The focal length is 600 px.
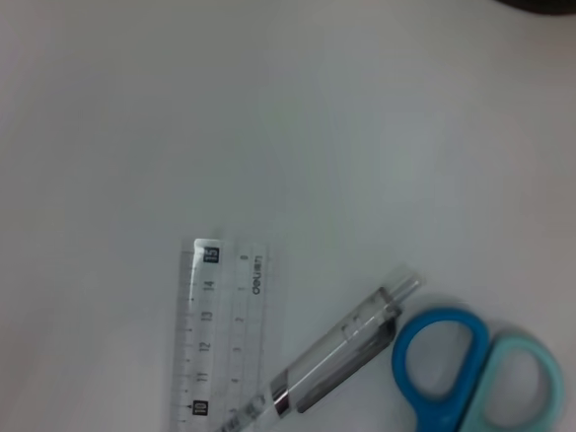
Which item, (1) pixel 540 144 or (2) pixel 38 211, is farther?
(2) pixel 38 211

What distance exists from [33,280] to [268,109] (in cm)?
10.6

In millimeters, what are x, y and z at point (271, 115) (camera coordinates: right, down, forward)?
(-6, -35, 208)

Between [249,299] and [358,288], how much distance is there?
3.7cm

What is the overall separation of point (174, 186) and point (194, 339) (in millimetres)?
54

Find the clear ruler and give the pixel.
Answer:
(219, 351)

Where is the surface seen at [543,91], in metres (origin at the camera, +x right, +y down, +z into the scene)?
(0.082, -0.040, 0.191)

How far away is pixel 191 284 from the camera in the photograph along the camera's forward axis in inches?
8.00

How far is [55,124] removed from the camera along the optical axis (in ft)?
0.73

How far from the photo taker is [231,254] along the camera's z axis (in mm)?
201

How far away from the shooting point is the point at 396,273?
0.20 metres

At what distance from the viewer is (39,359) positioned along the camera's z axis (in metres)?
0.22

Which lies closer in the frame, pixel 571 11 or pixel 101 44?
pixel 571 11

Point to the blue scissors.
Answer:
[475, 381]

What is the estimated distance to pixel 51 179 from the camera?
222 millimetres

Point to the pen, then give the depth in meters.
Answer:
(342, 351), 0.196 meters

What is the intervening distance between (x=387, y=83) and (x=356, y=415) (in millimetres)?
111

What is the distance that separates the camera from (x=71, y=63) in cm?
22.4

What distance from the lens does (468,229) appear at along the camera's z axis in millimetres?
193
